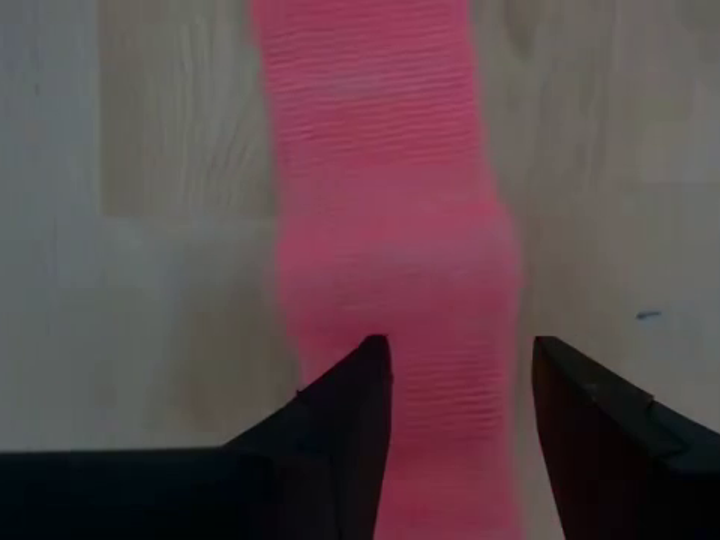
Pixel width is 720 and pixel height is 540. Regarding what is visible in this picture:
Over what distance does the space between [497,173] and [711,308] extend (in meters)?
0.064

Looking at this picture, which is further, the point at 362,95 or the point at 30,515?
the point at 362,95

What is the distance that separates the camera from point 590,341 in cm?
11.3

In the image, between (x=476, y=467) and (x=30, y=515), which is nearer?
(x=30, y=515)

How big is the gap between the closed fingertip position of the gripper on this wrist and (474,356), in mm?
10

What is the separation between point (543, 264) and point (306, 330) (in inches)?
2.32

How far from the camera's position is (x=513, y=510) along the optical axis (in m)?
0.115

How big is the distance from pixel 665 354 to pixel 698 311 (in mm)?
14

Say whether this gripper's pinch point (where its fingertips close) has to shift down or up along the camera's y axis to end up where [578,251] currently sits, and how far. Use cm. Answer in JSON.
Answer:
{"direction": "up", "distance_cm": 2.4}

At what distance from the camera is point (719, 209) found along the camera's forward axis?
110 millimetres

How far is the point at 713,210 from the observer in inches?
4.34

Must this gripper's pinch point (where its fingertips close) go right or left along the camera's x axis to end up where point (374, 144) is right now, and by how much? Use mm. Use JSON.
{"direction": "left", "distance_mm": 19}

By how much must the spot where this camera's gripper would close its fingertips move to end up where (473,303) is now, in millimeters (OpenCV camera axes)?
(5, -11, 7)

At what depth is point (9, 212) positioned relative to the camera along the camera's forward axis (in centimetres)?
11.9

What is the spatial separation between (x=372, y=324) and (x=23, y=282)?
0.081 m

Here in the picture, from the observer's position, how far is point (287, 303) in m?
0.117

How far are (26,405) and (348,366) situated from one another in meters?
0.084

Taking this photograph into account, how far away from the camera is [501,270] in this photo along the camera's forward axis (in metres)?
0.114

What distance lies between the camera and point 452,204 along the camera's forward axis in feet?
0.375

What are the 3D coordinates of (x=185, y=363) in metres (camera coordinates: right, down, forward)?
(-0.041, 0.022, 0.118)

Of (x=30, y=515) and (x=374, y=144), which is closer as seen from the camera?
(x=30, y=515)

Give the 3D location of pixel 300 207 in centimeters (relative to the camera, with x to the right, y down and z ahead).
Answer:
(-1.4, -1.5, 11.6)

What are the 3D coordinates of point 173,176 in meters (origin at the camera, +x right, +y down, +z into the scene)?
(-0.043, -0.022, 0.117)

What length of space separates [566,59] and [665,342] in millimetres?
73

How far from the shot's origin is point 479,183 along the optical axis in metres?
0.114
